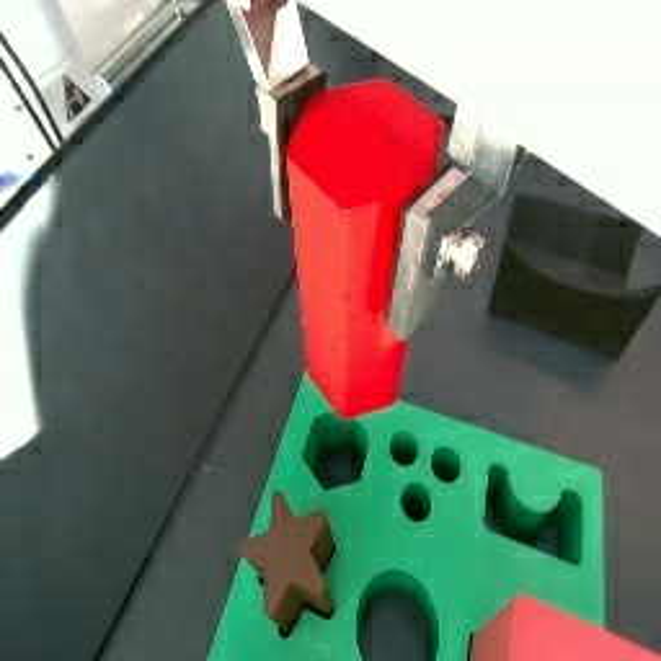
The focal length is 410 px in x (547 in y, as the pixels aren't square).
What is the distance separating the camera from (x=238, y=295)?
0.419 meters

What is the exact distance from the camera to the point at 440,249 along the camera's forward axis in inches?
4.35

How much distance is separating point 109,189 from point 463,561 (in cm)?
36.3

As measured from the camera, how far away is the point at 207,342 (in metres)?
0.394

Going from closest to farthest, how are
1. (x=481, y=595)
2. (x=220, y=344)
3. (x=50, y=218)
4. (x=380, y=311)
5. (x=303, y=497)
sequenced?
1. (x=380, y=311)
2. (x=481, y=595)
3. (x=303, y=497)
4. (x=50, y=218)
5. (x=220, y=344)

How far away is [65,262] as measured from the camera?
328mm

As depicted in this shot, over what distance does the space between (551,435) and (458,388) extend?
0.083 m

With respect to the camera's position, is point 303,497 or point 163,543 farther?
point 163,543

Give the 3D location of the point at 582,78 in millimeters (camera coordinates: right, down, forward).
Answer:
(41, -30, 64)

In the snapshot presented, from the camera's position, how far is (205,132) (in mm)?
414

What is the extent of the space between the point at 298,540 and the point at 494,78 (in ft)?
0.704

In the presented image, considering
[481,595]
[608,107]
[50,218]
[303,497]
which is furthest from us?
[50,218]

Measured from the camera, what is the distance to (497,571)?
26.5 cm

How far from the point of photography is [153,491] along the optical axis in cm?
35.0

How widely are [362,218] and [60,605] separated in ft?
1.090

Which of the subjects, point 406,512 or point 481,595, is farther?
point 406,512

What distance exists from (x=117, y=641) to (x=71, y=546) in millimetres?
69

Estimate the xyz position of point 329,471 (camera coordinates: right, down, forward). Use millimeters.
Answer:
(6, 92, 359)

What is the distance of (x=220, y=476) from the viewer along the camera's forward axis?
1.219 ft

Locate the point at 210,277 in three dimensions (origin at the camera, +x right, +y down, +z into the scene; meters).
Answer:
(-0.112, -0.042, 0.402)

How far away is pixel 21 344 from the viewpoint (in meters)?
0.304

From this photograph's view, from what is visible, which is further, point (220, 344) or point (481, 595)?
point (220, 344)

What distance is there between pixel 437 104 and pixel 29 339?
519 mm
